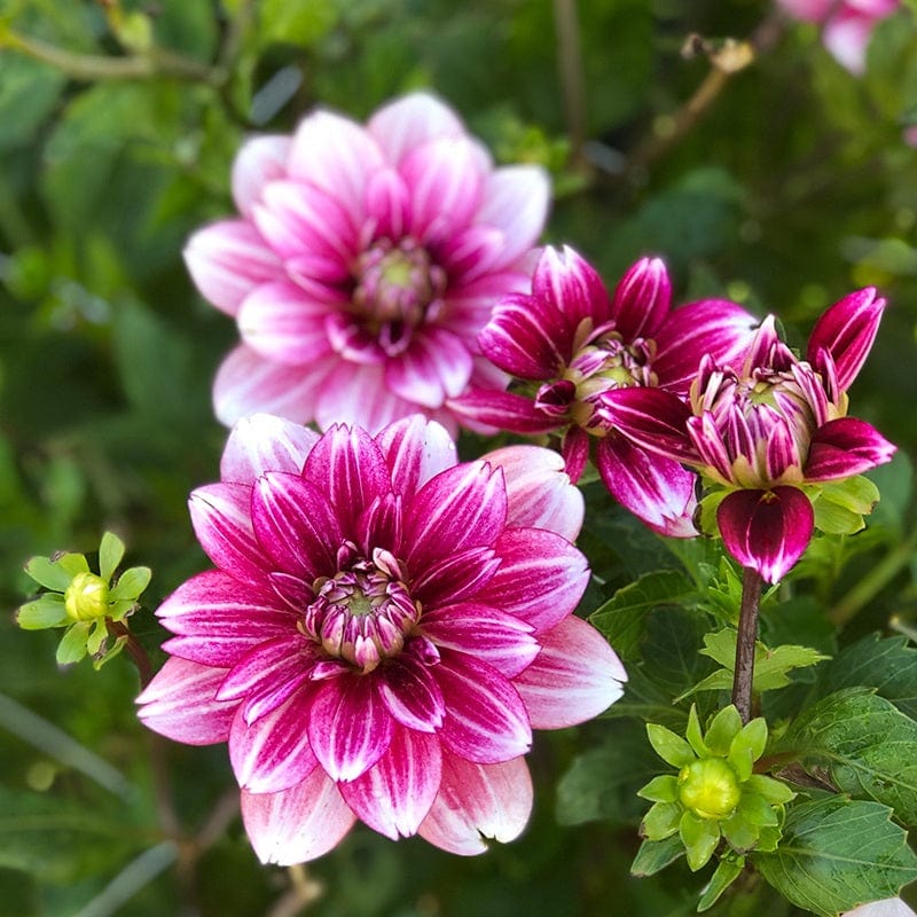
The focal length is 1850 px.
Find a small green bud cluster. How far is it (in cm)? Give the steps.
Position in the image: (714, 789)
Opposite edges: (692, 706), (734, 861)
Size in pixels = √((734 - 692)² + (861 - 706)²) = 161 px
Real size ≈ 3.3 cm
Distance from the camera = focal length × real size / size in pixels = 1850 × 3.3 / 161 = 37.9 cm
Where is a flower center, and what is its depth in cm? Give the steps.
Position in the image: (362, 611)
Opposite edges: (327, 652), (401, 566)
Size in pixels = √((401 - 327)² + (652 - 566)²) = 113 px
Real size ≈ 2.4 cm
Distance from the camera = focal length × real size / size in pixels = 1850 × 2.4 / 113 = 39.3 cm
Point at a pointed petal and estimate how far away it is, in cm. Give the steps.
Position in the image: (221, 618)
Opposite edges: (162, 621), (295, 614)
Size in pixels = √((295 - 162)² + (621 - 614)²) = 133 px
Real size ≈ 2.8 cm
Distance from the camera = focal length × real size / size in pixels = 1850 × 2.8 / 133 = 38.9 cm
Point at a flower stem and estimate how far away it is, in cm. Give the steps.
Position in the image: (746, 643)
Opposite edges: (742, 721), (751, 569)
Size in pixels = √((751 - 742)² + (721 - 569)²) = 152 px
Real size ≈ 3.1 cm
Distance from the camera = focal length × real size / size in pixels = 1850 × 3.1 / 152 = 37.7 cm
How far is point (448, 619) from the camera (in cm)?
39.8
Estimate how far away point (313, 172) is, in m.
0.49
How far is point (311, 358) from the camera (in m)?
0.47
